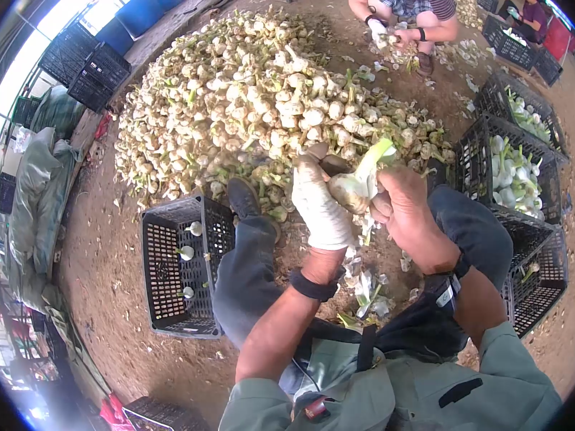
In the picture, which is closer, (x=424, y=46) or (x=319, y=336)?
(x=319, y=336)

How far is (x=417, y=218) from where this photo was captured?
226mm

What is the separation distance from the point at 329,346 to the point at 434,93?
1095 mm

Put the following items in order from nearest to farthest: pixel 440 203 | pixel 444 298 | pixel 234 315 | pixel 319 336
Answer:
pixel 444 298
pixel 234 315
pixel 319 336
pixel 440 203

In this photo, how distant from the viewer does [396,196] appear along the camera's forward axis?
0.24 m

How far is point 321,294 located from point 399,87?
3.220 feet

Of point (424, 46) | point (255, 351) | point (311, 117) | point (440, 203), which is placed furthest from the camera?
point (424, 46)

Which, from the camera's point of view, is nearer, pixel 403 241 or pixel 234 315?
pixel 403 241

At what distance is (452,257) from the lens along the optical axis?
0.22 meters

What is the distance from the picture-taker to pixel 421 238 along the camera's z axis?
23.2 cm

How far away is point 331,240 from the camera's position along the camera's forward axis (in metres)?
0.26

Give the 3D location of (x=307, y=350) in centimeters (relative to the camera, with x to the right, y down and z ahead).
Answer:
(3.9, 27.0, 37.9)

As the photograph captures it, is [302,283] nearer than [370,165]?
No

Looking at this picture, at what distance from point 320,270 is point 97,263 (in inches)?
60.66

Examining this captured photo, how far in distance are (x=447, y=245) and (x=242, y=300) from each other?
0.31 metres

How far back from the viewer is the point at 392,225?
0.874ft

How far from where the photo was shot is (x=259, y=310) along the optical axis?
324mm

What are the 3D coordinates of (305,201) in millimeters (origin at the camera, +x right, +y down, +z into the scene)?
(21, -16, 256)

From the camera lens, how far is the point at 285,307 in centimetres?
28.0

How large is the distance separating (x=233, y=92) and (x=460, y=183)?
91.8 cm

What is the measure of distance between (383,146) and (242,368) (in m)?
0.37

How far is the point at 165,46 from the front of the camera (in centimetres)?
128.2

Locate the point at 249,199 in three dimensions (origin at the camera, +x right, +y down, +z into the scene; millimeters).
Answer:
(-126, -54, 725)
